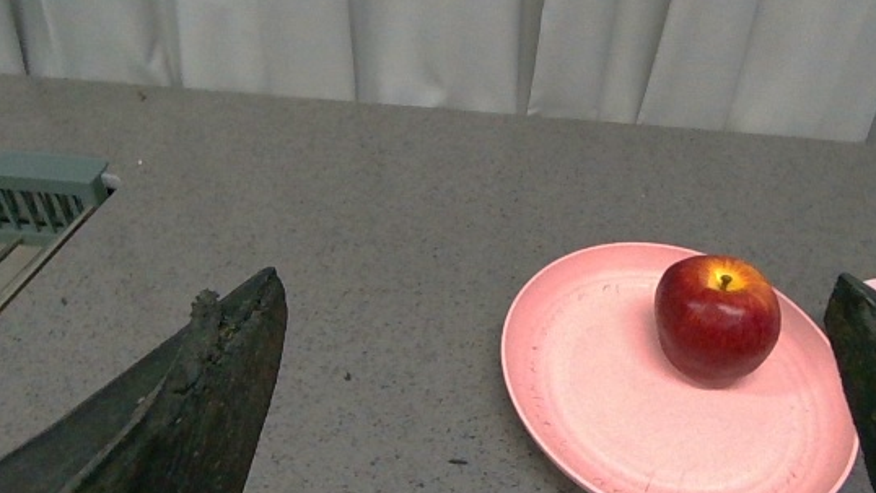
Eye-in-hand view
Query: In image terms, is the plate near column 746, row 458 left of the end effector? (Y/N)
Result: N
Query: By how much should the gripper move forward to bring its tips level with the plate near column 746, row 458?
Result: 173 millimetres
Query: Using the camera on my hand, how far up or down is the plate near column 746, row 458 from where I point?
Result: Down by 276 millimetres
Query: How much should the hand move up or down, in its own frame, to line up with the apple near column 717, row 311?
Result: Down by 205 millimetres
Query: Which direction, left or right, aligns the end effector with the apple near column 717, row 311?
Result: Right
